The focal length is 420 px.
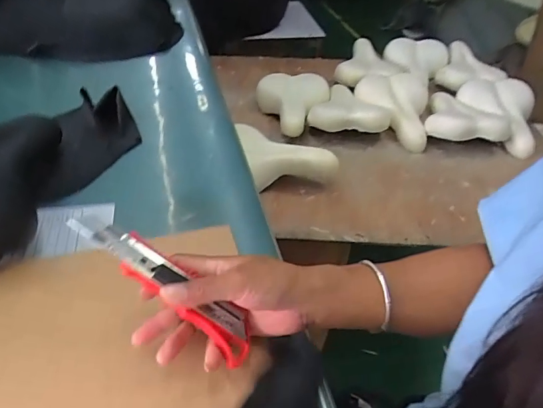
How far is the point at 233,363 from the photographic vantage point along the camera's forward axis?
0.323m

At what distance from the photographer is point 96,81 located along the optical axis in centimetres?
81.5

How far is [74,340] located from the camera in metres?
0.358

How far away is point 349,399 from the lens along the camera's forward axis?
109.7cm

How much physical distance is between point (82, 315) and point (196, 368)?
118 mm

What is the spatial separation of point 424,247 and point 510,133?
42.3cm

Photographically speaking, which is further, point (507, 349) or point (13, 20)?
point (13, 20)

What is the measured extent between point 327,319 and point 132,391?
16.5 centimetres

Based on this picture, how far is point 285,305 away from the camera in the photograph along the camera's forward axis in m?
0.329

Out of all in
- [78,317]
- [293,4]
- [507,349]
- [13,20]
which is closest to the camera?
[507,349]

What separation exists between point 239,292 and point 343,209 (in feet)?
1.634

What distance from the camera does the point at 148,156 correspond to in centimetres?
59.9

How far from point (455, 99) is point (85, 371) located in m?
1.050

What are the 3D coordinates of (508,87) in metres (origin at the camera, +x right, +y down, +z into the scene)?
(0.621, -0.307, 1.091)

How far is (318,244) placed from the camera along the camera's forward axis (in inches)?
28.16

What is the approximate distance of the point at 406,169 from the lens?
857 millimetres

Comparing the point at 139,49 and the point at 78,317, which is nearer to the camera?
the point at 78,317

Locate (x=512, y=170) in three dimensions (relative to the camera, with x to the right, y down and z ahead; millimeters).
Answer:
(509, -71, 880)

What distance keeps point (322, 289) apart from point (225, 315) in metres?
0.082

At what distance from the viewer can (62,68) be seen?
77.9cm

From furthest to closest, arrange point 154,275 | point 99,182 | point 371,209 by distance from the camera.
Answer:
1. point 371,209
2. point 99,182
3. point 154,275

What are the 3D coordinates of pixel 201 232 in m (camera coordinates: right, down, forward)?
(-0.075, 0.031, 0.451)

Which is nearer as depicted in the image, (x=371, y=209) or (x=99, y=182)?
(x=99, y=182)
